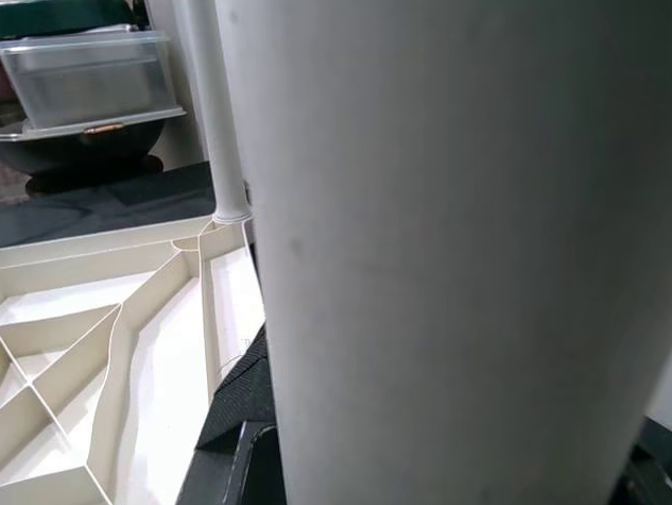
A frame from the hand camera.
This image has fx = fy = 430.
From the look of it, pixel 138,219 is fifty-nine centimetres from the camera.
From the look of it, pixel 136,98 is seventy-four centimetres from the camera.
From the look of it, pixel 118,333 is thirty-five centimetres from the camera.
From the look of it, pixel 543,467 is six centimetres from the camera.
From the look of it, pixel 558,20 is four centimetres from the camera.
From the look of it, pixel 363,338 is five centimetres from the camera.
The camera is separated from pixel 59,256 by forty-five centimetres.
Going straight from pixel 136,98 to pixel 543,467 covers eighty-three centimetres.
